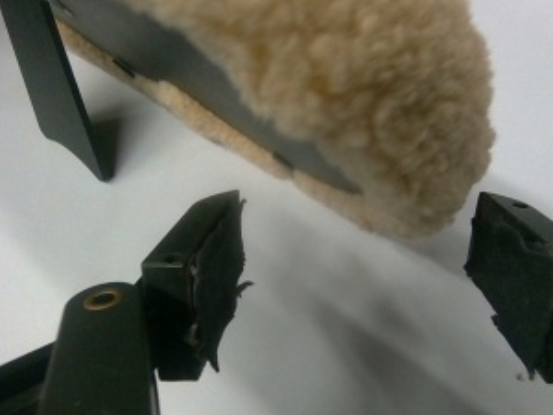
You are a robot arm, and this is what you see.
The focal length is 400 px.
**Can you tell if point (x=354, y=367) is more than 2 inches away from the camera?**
yes

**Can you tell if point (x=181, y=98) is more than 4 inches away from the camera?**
yes

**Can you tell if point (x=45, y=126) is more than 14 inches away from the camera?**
no

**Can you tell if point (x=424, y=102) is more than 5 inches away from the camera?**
no

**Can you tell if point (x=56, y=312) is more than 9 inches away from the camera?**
no

